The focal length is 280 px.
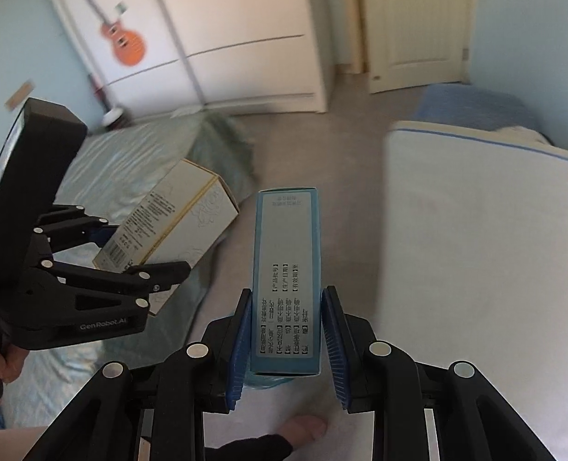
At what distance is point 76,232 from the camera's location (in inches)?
5.74

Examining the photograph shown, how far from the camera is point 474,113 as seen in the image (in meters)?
0.715

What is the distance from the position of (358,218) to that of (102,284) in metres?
1.077

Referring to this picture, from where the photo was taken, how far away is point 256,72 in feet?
4.795

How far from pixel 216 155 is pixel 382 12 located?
4.135 feet

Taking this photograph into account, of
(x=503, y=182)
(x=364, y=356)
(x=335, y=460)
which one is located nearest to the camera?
(x=364, y=356)

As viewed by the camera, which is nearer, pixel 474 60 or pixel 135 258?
pixel 135 258

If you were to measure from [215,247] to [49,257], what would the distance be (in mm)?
1068

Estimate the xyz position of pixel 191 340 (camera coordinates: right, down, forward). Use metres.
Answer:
(-0.339, 0.403, 0.947)

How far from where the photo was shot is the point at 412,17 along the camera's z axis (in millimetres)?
1186

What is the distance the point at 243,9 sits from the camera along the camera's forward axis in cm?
112.7

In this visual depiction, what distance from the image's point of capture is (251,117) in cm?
167.2

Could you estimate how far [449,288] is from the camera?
0.199 metres

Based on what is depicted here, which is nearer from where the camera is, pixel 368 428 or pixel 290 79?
pixel 368 428

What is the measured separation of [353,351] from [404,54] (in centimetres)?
188.7

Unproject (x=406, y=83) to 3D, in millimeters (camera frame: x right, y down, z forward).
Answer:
(804, -971, 1562)

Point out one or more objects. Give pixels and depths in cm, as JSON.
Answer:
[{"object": "white mattress", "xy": [514, 258], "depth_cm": 19.4}, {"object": "white wardrobe", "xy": [211, 19], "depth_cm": 119.4}]

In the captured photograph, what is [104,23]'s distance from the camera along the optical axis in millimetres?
1206
